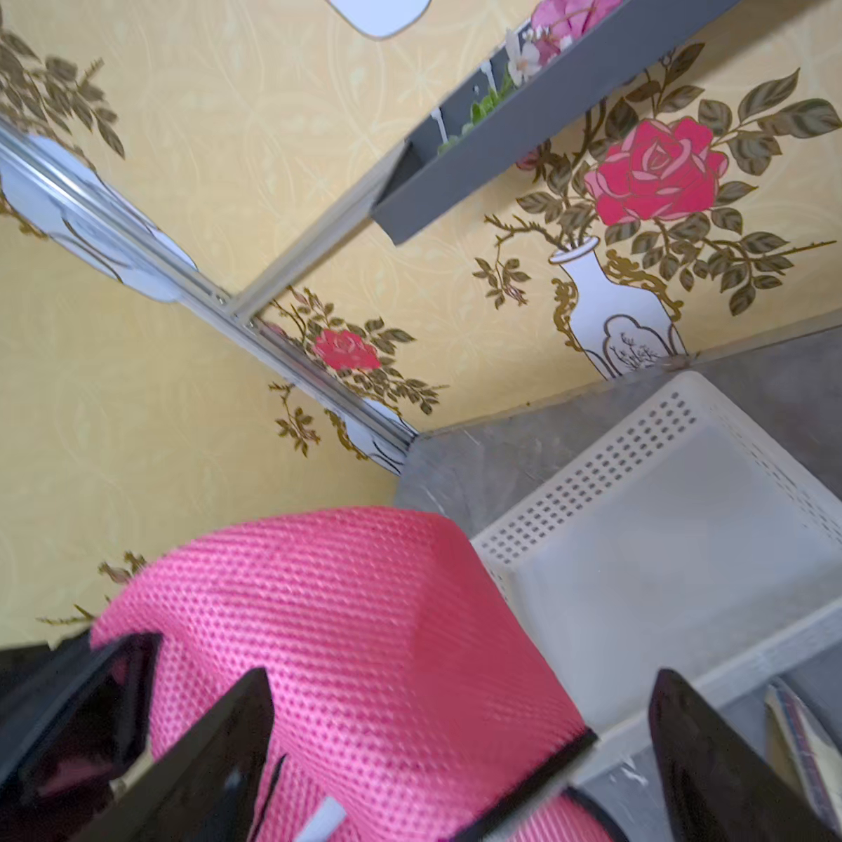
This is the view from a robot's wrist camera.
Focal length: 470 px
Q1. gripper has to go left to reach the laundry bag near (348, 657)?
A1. Yep.

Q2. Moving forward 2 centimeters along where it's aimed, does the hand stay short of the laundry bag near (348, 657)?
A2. Yep.

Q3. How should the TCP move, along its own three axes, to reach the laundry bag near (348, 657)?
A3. Left by 3.5 centimeters, down by 4.5 centimeters and forward by 4.3 centimeters.

